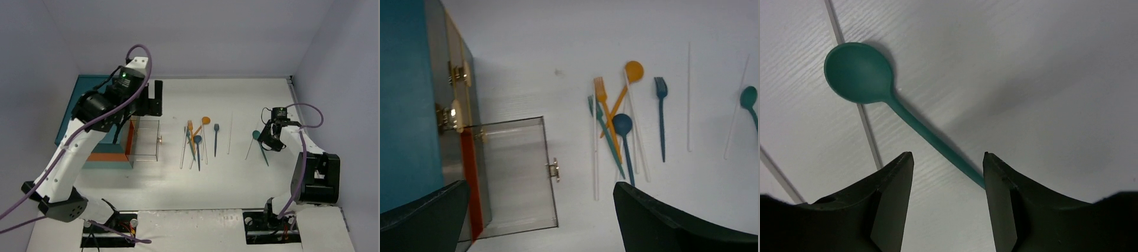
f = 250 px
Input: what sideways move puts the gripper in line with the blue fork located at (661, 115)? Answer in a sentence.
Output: The left/right displacement of the blue fork located at (661, 115) relative to the tool tip is 23 cm to the right.
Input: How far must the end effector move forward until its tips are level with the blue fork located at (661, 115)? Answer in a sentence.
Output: The remaining forward travel before the fingers are even with the blue fork located at (661, 115) is 31 cm.
